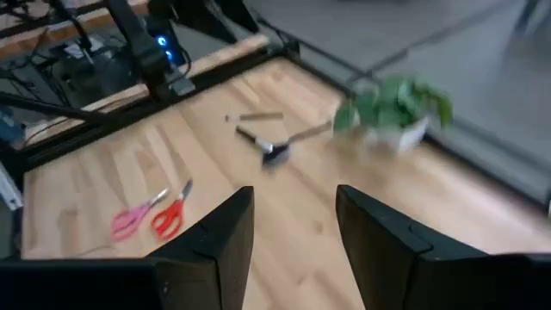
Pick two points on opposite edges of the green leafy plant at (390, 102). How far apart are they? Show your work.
Real size ≈ 18.3 cm
Edge pixels: (341, 104), (449, 100)
Apparent size = √((449 − 341)² + (104 − 100)²) = 108 px
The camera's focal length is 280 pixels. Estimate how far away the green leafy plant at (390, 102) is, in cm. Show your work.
Depth = focal length × real size ÷ apparent size = 280 × 18.3 ÷ 108 = 47.4 cm
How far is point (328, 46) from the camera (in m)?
2.63
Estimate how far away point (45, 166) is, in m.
0.65
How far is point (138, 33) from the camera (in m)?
0.63
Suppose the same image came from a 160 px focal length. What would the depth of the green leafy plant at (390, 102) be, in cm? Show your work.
Depth = focal length × real size ÷ apparent size = 160 × 18.3 ÷ 108 = 27.1 cm
